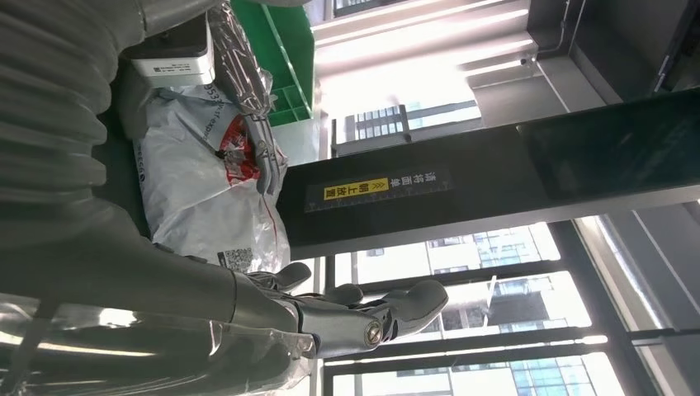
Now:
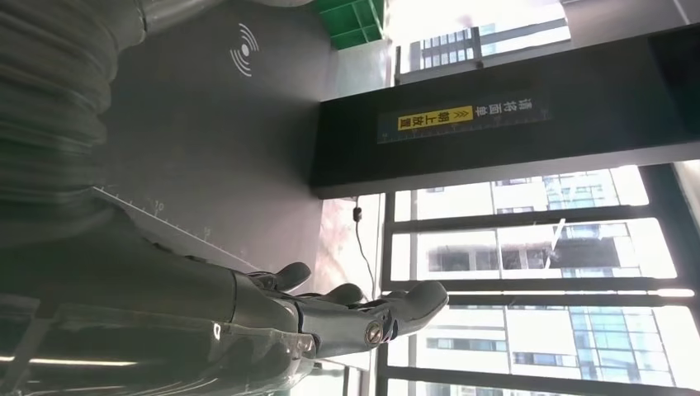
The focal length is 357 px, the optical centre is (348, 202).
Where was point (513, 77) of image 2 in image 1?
[421, 154]
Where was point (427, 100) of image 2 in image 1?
[350, 173]
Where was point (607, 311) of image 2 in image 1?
[545, 364]
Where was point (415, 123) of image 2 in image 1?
[339, 193]
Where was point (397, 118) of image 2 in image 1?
[323, 189]
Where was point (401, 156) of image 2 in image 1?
[328, 223]
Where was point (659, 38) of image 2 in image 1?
[525, 126]
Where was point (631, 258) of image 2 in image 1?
[557, 310]
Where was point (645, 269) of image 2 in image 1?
[569, 319]
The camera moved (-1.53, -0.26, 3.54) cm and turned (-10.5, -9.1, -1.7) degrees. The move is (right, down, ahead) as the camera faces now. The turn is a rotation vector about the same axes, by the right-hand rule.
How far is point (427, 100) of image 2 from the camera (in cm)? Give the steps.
Match in image 1: (350, 173)
Lens distortion: small
With the camera's turn undone = (350, 173) rotated by (10.5, 9.1, 1.7) degrees = (410, 105)
Disparity in x = 410 - 427 = -17 px
Pixels from centre = 410 - 348 = 62 px
Depth = (focal length * move right - pixels from centre * move ahead) / disparity = (357 * (-1.53) - 62 * 3.54) / (-17) = (-546.21 - 219.48) / (-17) = -765.69 / (-17) = 45.0 cm
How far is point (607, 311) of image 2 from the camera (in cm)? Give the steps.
Match in image 1: (545, 364)
Lens distortion: small
With the camera's turn undone = (545, 364) rotated by (10.5, 9.1, 1.7) degrees = (605, 309)
Disparity in x = 605 - 607 = -2 px, too small to triangulate
Depth ≈ 252.7 cm
